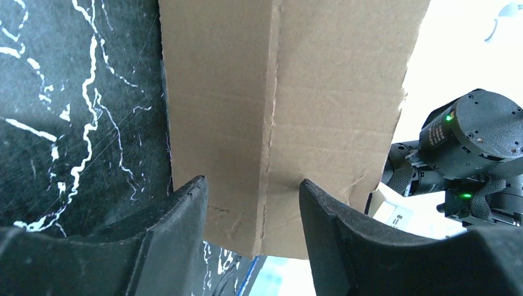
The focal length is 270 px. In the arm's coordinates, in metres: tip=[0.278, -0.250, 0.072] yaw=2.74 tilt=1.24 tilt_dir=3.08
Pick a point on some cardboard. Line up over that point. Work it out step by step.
Cardboard: pixel (285, 68)
Going straight down, the gripper lands at: (218, 174)
Gap right in the picture ≈ 0.011 m
Gap up in the picture ≈ 0.062 m
Picture right, in the arm's axes = (cos(yaw), sin(yaw)) = (cos(2.74), sin(2.74)) = (-0.920, 0.391)
Picture up, in the arm's axes = (-sin(yaw), cos(yaw)) = (-0.391, -0.920)
Move = gap right · picture right + gap up · picture up = 0.011 · (-0.920, 0.391) + 0.062 · (-0.391, -0.920) = (-0.034, -0.053) m
Goal = tip + move = (0.278, -0.250) + (-0.034, -0.053) = (0.244, -0.303) m
Distance to move = √((-0.034)² + (-0.053)²) = 0.063 m
Lined up already (within 0.02 m)? 0.063 ≥ 0.02, so no
